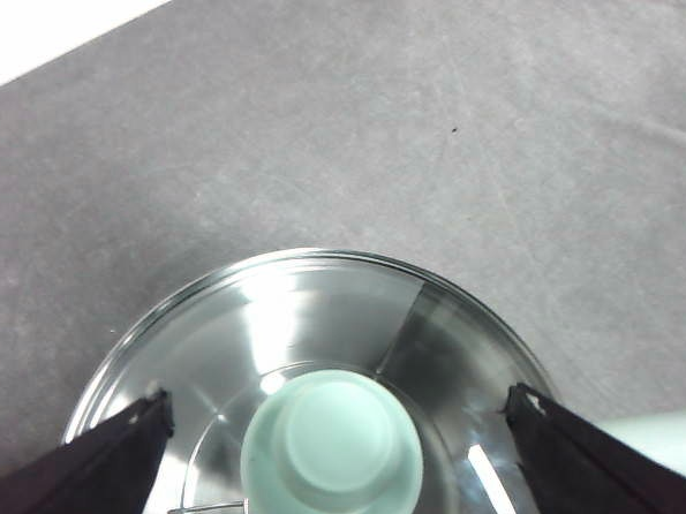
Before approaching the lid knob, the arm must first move 0.3cm to the left and 1.3cm down.
